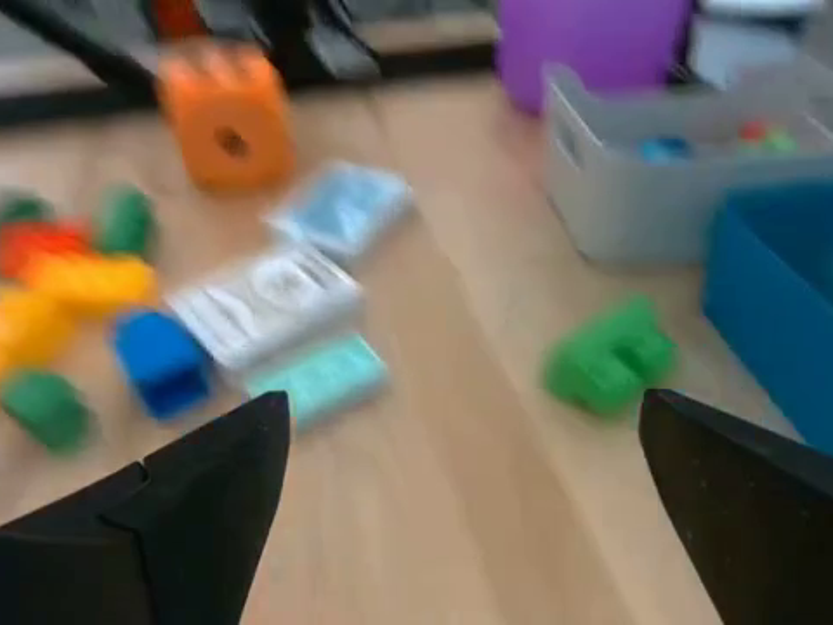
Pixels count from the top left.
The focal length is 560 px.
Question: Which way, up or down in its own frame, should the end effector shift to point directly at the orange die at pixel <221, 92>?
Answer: up

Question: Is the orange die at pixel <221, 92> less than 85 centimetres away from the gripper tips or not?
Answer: yes

